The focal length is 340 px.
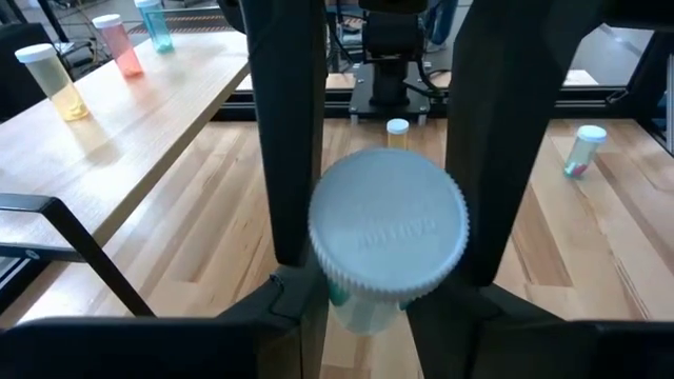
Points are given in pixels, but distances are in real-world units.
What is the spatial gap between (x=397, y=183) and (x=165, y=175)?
484 mm

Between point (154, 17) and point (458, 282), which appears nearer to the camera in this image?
point (458, 282)

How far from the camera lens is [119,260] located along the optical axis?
36.4 cm

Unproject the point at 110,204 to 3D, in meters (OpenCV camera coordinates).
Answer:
(-0.143, 0.008, 0.212)

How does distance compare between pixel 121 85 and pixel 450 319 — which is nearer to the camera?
pixel 450 319

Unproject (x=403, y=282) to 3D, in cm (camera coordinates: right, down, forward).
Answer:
(1.1, 1.5, 5.7)

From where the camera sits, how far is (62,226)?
17.2cm

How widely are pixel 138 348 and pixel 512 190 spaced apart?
6.6 cm

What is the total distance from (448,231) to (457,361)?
28 millimetres

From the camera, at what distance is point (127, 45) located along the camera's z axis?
1.203ft

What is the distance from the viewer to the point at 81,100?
1.032 feet

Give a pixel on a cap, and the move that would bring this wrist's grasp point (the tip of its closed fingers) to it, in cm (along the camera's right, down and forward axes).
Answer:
(388, 223), offset (-0.1, -1.3, -4.8)

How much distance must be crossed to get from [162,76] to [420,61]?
0.35m

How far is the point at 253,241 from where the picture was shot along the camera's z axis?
370mm

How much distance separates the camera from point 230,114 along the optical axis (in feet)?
1.91

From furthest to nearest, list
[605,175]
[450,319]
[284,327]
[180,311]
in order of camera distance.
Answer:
[605,175] → [180,311] → [450,319] → [284,327]

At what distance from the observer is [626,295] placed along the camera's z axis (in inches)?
11.36

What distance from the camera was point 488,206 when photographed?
2.72 inches
